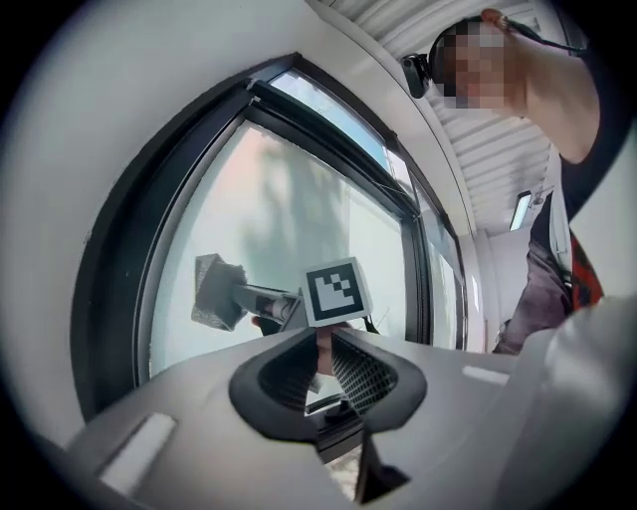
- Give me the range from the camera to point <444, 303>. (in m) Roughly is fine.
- 1.12m
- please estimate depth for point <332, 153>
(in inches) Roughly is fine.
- 16in
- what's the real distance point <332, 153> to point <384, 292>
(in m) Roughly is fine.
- 0.50m
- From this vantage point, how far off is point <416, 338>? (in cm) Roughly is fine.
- 52cm
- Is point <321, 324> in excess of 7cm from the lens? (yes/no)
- yes
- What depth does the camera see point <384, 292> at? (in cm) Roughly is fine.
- 52cm
